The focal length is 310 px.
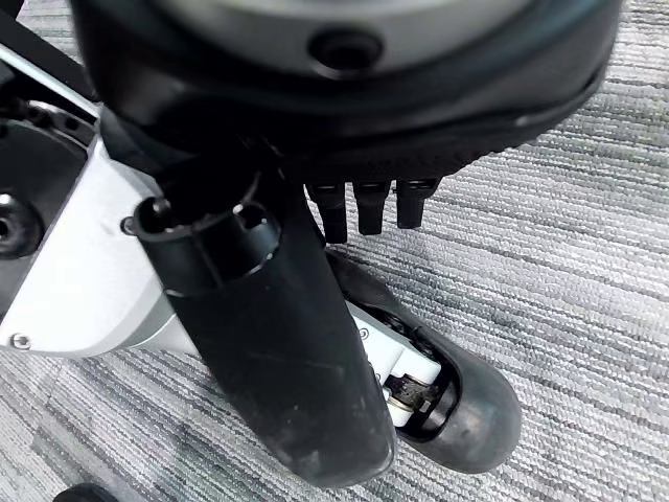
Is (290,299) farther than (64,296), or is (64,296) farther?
(64,296)

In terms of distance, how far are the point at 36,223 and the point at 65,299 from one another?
0.83 inches

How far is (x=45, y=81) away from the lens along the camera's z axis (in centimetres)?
7.6

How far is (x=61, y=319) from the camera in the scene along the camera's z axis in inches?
3.34

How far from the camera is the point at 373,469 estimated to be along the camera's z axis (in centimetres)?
8.8

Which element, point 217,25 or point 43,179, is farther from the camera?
point 43,179

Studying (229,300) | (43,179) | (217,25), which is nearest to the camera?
(217,25)

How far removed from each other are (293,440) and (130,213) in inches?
2.71

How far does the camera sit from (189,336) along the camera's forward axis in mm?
62

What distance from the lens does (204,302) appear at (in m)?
0.058

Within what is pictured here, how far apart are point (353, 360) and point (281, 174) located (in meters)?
0.045

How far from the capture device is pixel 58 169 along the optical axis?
81mm

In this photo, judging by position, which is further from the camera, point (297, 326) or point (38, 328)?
point (38, 328)

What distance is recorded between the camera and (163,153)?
0.184 feet

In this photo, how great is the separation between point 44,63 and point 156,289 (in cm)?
8.2

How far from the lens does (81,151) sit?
8.2 centimetres

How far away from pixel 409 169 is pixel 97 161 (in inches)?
2.91

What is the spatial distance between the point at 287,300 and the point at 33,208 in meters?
0.074

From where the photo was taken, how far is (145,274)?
0.276ft

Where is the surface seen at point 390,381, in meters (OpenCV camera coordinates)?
(0.029, 0.059, 0.157)

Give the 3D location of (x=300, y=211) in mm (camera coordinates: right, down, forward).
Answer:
(-7, -10, 65)

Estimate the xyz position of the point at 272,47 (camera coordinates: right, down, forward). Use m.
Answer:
(-0.008, -0.027, 0.040)

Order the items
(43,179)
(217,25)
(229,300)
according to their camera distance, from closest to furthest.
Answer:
(217,25) → (229,300) → (43,179)
